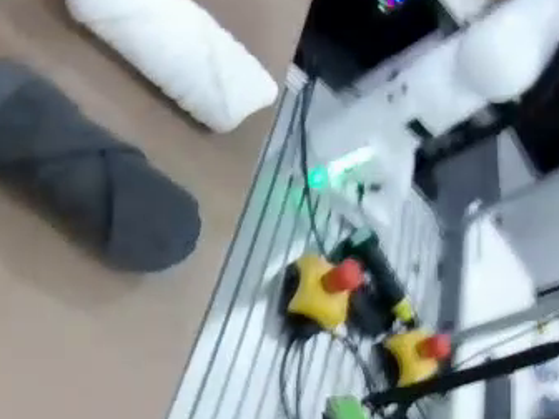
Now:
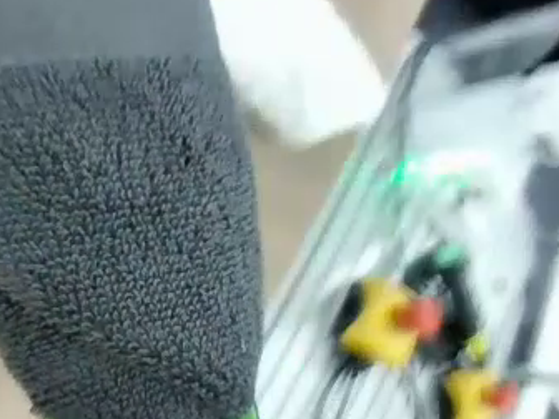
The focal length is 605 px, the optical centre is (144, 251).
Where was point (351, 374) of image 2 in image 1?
[302, 342]
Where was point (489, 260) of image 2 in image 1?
[399, 245]
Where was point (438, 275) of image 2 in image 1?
[356, 254]
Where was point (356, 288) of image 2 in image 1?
[292, 268]
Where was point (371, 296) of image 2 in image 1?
[304, 269]
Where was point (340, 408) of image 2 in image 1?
[299, 369]
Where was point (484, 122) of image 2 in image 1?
[367, 125]
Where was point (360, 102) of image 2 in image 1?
[261, 93]
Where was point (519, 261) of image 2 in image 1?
[428, 249]
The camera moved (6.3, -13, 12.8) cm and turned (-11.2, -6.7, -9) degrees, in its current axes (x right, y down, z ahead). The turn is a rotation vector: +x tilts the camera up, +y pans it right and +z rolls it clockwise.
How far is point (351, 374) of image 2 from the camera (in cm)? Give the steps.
Same point in image 1: (302, 342)
Lens distortion: too large to triangulate
Estimated depth ~ 63.6 cm
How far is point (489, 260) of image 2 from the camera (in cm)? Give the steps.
Same point in image 1: (399, 245)
Lens distortion: too large to triangulate
Estimated depth ~ 80.8 cm
